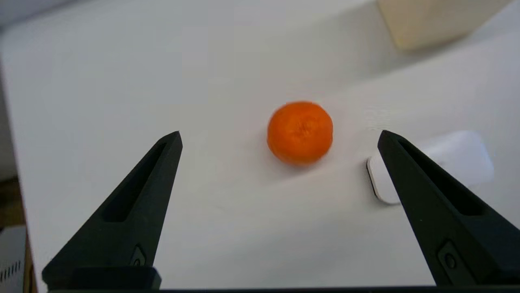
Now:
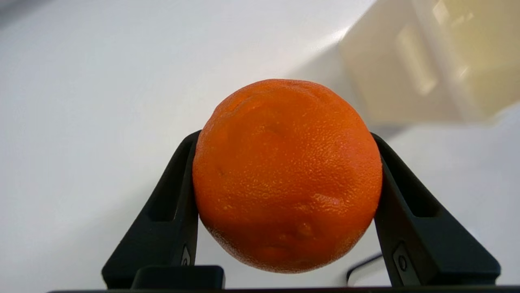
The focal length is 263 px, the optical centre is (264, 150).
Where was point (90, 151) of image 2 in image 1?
[193, 35]
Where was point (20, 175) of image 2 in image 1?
[145, 43]
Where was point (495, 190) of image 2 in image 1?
[504, 112]
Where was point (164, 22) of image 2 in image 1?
out of view
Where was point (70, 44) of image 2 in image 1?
out of view
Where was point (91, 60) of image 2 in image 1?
out of view
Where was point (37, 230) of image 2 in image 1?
[144, 80]
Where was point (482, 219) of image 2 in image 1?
[490, 134]
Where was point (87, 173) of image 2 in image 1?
[187, 48]
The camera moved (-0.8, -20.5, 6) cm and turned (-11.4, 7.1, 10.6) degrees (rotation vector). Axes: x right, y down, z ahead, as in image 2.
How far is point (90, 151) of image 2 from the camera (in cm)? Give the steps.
In image 1: (193, 35)
Lens distortion: small
With the camera's turn undone = (193, 35) rotated by (11.4, -7.1, -10.6) degrees = (117, -20)
Shift in y = -20 − 151 = -171 px
Pixels from centre = -20 − 150 = -170 px
Depth = (focal length × move down − pixels from centre × move ahead) / shift = (263 × (-20.5) − (-170) × 6) / (-171) = (-5391.5 − (-1020)) / (-171) = -4371.5 / (-171) = 25.6 cm
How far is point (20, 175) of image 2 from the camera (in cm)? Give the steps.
In image 1: (145, 43)
Lens distortion: small
With the camera's turn undone = (145, 43) rotated by (11.4, -7.1, -10.6) degrees = (61, -3)
Shift in y = -3 − 175 = -178 px
Pixels from centre = -3 − 150 = -153 px
Depth = (focal length × move down − pixels from centre × move ahead) / shift = (263 × (-20.5) − (-153) × 6) / (-178) = (-5391.5 − (-918)) / (-178) = -4473.5 / (-178) = 25.1 cm
